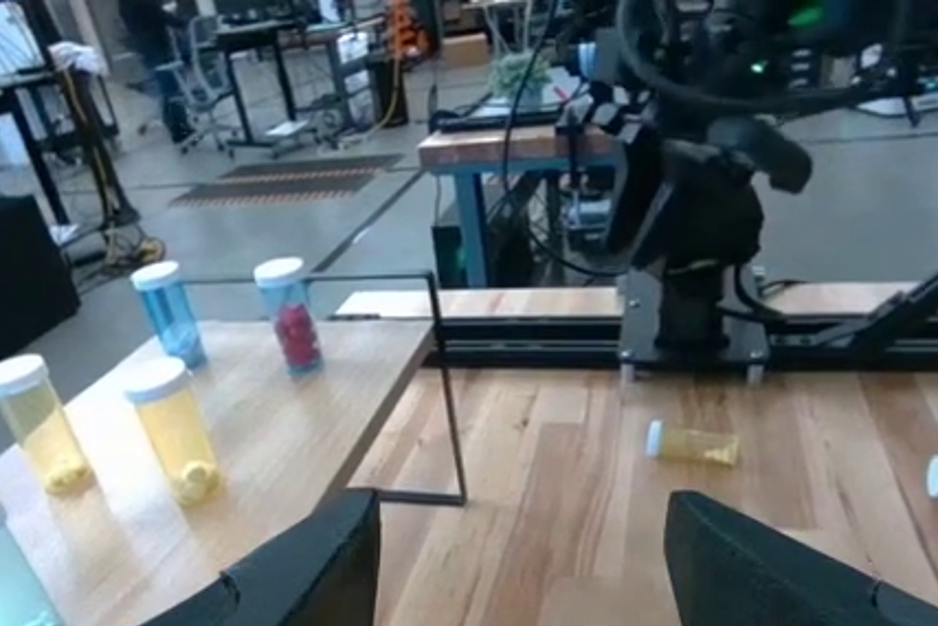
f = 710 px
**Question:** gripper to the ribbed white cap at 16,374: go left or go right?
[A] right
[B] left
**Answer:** [B]

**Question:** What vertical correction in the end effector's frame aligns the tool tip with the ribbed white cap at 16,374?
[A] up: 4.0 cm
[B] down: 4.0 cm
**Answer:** [B]

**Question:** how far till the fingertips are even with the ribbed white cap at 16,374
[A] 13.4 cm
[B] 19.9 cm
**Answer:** [B]

